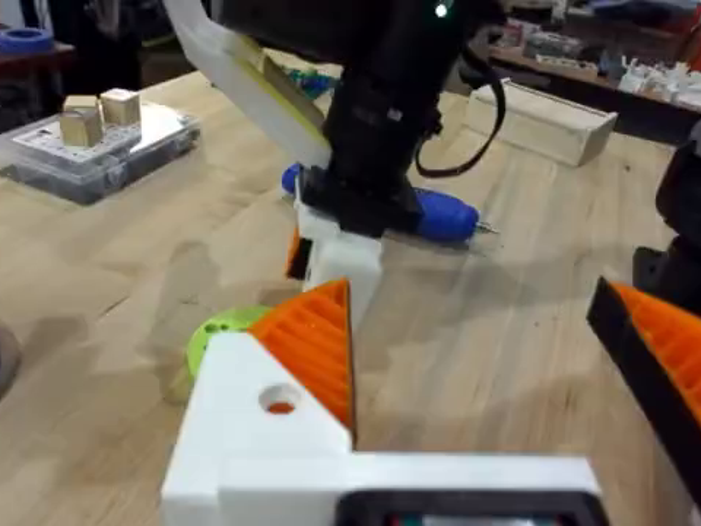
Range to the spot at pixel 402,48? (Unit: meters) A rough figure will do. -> I'd estimate 0.27 m.
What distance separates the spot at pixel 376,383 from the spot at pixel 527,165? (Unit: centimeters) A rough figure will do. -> Best guess: 46 cm.
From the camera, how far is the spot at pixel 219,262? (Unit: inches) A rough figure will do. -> It's 18 in away.
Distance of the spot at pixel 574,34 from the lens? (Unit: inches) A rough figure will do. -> That's 90 in.
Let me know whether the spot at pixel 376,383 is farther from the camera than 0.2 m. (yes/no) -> Yes
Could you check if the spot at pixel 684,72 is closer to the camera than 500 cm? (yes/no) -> Yes
